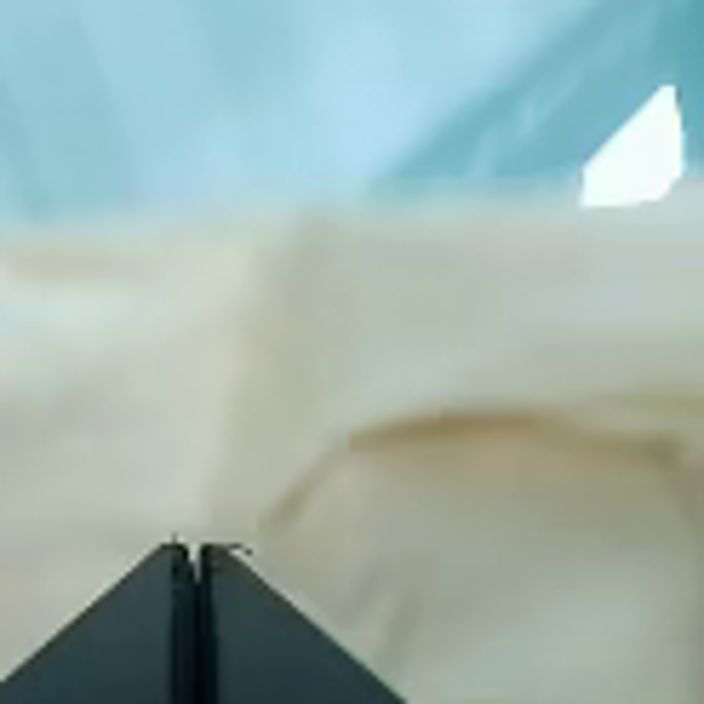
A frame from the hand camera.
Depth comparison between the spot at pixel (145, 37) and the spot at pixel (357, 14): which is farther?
The spot at pixel (357, 14)

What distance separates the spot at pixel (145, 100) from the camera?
34.8 centimetres

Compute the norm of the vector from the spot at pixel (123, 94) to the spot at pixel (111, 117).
0.7 centimetres

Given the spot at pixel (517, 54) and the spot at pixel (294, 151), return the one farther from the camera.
The spot at pixel (517, 54)

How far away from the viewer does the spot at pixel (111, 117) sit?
33.9 centimetres

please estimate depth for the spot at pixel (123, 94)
34.1 centimetres

